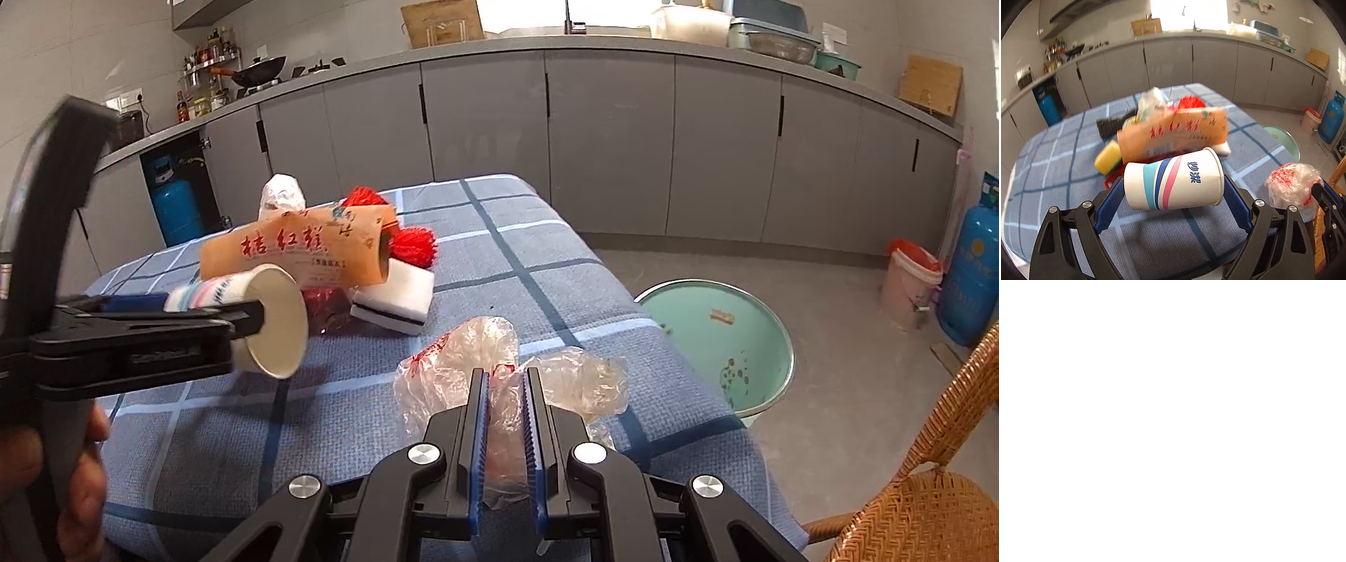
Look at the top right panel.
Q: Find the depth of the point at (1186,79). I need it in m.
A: Approx. 1.152 m.
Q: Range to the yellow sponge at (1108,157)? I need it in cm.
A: Approx. 19.0 cm.
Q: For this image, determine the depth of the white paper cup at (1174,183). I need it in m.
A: Approx. 0.106 m.
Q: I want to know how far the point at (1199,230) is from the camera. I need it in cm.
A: Approx. 14.9 cm.
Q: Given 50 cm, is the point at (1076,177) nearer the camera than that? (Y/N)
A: Y.
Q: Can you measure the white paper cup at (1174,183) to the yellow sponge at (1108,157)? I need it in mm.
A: Approx. 132 mm.
